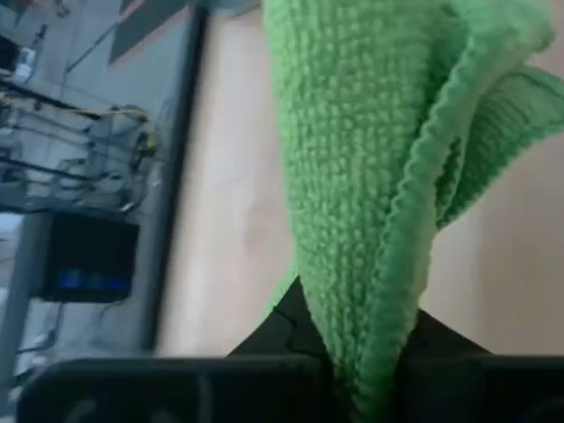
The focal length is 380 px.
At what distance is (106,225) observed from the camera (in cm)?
237.6

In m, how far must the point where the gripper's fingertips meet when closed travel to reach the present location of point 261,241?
0.203

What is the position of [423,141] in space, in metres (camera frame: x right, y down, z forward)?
(0.026, -0.013, 0.068)

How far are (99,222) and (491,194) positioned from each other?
2.482 meters

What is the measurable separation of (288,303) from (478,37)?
6.3 centimetres

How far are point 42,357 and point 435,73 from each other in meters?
3.006

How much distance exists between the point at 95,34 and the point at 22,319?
321.2 centimetres

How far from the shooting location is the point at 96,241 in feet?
7.664

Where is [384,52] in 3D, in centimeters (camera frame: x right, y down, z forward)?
(1.9, -2.9, 6.8)

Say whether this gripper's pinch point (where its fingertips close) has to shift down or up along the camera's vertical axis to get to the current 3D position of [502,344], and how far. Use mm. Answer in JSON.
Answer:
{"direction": "down", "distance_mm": 42}

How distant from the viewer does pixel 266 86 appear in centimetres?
35.1

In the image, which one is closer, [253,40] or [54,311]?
[253,40]

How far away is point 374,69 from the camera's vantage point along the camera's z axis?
0.068 meters

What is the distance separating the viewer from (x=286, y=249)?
0.287m

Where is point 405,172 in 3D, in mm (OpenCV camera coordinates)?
(22, -7, 67)

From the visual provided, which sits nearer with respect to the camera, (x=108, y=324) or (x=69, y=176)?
(x=108, y=324)

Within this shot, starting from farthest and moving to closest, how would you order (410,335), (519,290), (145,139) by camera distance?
(145,139)
(519,290)
(410,335)

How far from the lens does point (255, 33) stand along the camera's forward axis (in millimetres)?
382

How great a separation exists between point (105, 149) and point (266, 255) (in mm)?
3064

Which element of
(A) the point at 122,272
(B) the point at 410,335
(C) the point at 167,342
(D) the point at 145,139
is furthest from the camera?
(D) the point at 145,139

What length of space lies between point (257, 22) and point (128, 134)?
274.8 centimetres

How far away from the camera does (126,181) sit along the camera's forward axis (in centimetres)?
273.7

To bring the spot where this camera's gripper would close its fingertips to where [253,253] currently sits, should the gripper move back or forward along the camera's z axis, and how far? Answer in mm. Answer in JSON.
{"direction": "forward", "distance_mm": 204}

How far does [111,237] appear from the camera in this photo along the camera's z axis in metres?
2.384

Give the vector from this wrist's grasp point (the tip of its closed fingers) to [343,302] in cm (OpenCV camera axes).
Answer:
(-0.4, -0.4, -4.1)

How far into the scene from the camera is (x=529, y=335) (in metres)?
0.165
